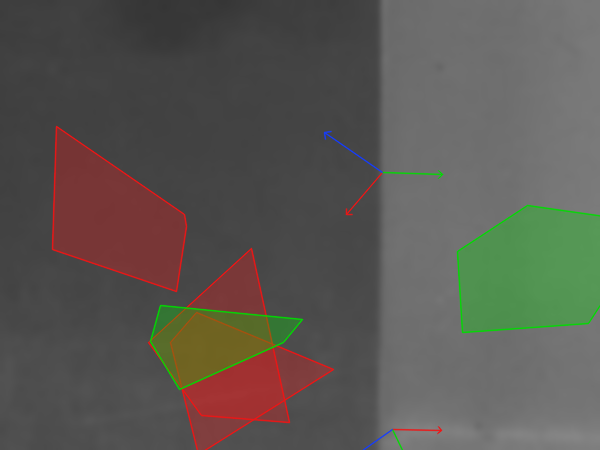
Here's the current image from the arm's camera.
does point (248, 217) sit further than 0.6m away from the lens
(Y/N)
N
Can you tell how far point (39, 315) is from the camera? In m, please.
Maybe 0.31m.
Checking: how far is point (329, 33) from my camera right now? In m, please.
Roughly 0.32m.
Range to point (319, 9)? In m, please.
Approximately 0.32m.
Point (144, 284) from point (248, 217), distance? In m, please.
My estimate is 0.04m.
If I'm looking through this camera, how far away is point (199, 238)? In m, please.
Close to 0.31m.
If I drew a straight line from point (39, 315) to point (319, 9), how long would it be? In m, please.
0.14m or so.
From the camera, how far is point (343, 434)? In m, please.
Estimated at 0.30m.
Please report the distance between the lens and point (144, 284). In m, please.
0.31m.
